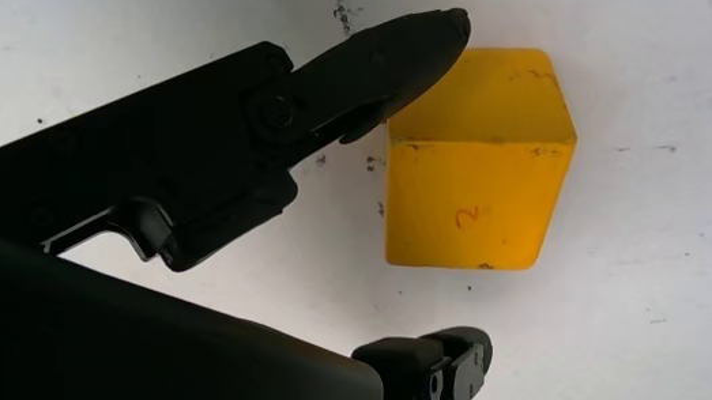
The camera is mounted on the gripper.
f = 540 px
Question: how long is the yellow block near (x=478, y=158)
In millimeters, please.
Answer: About 66 mm

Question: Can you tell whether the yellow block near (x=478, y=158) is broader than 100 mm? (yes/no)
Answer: No

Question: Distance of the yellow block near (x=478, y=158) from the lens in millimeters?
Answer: About 136 mm

